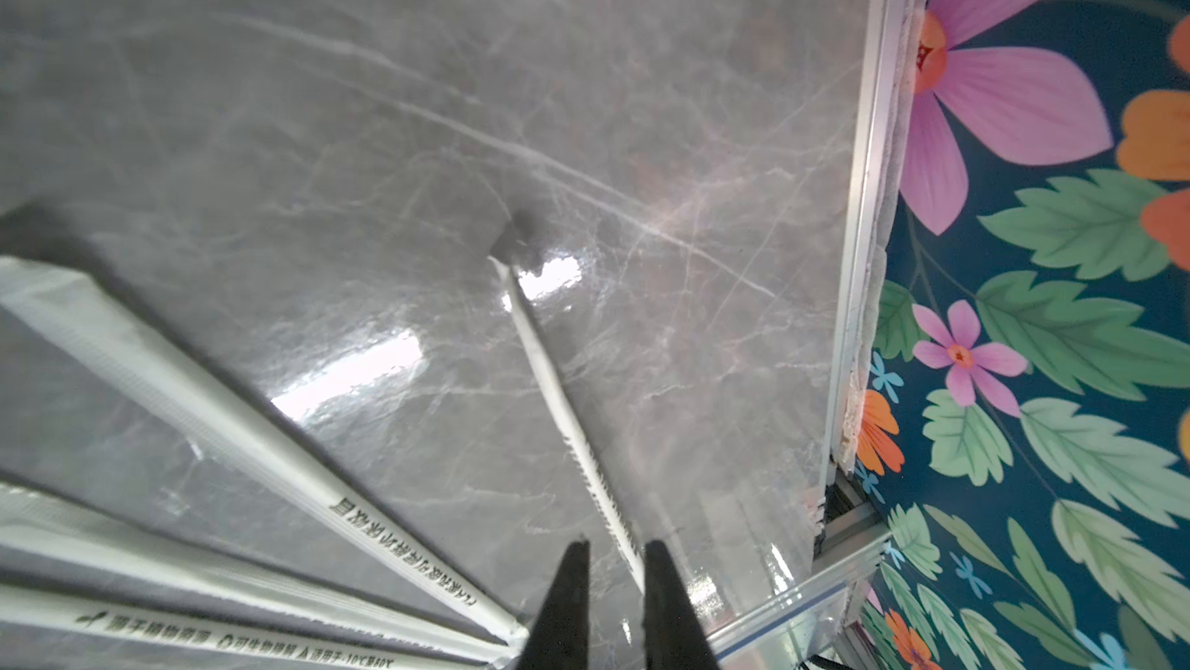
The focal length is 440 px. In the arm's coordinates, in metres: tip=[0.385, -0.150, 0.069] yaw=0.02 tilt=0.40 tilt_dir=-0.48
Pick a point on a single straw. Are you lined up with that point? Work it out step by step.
Single straw: pixel (554, 396)
Where the gripper would land: (547, 389)
Gap right in the image ≈ 0.002 m
Gap up in the image ≈ -0.003 m
Image right, in the arm's axes = (cos(yaw), sin(yaw)) = (cos(0.02), sin(0.02)) = (1.000, 0.020)
Image up, in the arm's axes = (-sin(yaw), cos(yaw)) = (-0.020, 1.000)
Move = gap right × image right + gap up × image up = 0.002 × (1.000, 0.020) + (-0.003) × (-0.020, 1.000) = (0.002, -0.003) m
Goal = tip + move = (0.385, -0.150) + (0.002, -0.003) = (0.387, -0.153) m
Length of the move = √(0.002² + (-0.003)²) = 0.004 m
Lined up (within 0.02 m)? 0.004 < 0.02, so yes
